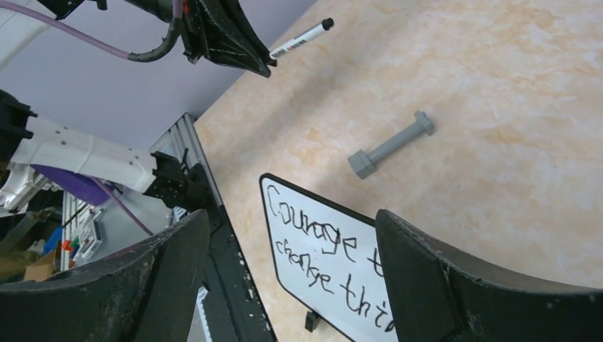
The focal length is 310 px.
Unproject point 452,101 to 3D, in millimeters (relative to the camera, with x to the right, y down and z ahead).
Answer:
(238, -113, 482)

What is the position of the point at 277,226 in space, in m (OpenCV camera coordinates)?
(-0.033, 0.073, 0.418)

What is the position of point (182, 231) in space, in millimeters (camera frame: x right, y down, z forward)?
(-42, 20, 107)

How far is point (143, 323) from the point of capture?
8.2cm

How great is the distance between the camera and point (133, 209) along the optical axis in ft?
2.737

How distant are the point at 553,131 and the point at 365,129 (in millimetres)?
263

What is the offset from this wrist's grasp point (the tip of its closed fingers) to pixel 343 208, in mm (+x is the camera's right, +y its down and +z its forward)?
(46, 15, 159)

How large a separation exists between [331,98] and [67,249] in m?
0.898

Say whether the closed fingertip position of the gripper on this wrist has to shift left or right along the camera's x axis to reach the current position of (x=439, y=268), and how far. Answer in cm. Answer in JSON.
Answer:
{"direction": "right", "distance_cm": 4.0}

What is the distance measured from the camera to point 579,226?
347 millimetres

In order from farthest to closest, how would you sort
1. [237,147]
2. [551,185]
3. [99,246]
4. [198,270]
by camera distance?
[99,246]
[237,147]
[551,185]
[198,270]

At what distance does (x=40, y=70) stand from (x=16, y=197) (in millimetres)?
912

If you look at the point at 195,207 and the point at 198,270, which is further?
the point at 195,207

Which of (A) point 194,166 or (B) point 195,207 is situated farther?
(A) point 194,166

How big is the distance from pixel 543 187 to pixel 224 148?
1.996 ft

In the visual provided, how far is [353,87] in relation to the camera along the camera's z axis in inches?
23.56

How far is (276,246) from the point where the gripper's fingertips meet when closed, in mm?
309

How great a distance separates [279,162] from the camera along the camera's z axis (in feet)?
2.051

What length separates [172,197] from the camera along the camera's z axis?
60.6 centimetres

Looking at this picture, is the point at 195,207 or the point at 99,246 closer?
the point at 195,207

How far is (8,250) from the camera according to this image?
2.672 meters

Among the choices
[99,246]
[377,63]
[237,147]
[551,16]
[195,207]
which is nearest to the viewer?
[551,16]

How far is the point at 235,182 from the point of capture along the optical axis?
2.203ft

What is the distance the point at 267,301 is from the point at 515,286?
50.6cm

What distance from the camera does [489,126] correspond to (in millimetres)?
439

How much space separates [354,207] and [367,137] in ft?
0.416

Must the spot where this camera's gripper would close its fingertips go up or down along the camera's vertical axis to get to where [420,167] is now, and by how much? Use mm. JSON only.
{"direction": "up", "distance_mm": 30}
